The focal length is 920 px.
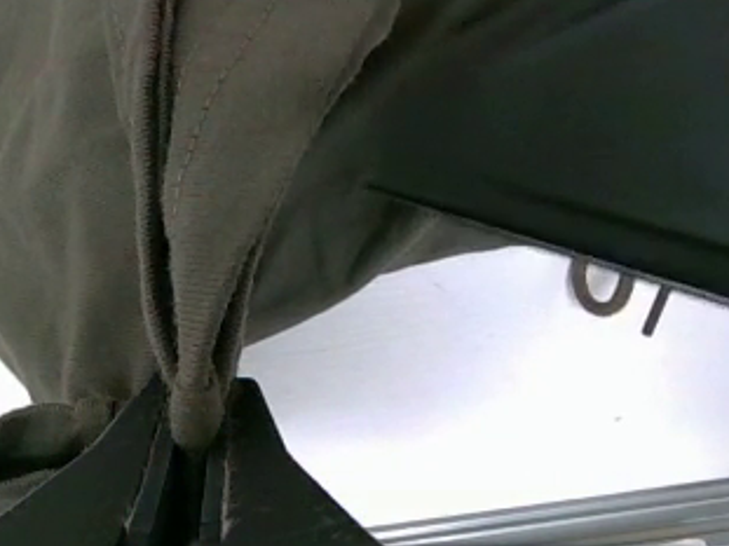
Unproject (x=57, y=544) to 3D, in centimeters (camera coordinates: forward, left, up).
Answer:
(7.6, 2.6, -2.3)

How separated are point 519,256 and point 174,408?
23.7cm

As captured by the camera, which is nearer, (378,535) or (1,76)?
(1,76)

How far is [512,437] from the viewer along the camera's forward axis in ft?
1.261

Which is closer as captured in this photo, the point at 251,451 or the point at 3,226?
the point at 251,451

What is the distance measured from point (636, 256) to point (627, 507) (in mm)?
354

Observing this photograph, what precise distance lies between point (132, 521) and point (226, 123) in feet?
0.173

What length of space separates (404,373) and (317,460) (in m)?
0.052

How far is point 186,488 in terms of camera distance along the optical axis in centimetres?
9.9

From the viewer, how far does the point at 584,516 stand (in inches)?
16.30

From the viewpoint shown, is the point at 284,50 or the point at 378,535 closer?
the point at 284,50

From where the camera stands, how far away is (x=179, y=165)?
0.373 feet

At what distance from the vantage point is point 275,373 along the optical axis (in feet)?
1.141

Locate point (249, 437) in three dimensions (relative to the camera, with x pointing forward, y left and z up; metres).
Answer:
(0.110, 0.014, -0.020)

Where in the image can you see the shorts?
(92, 26)

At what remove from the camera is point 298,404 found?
14.05 inches

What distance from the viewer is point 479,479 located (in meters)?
0.392

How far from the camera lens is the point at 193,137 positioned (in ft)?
0.374
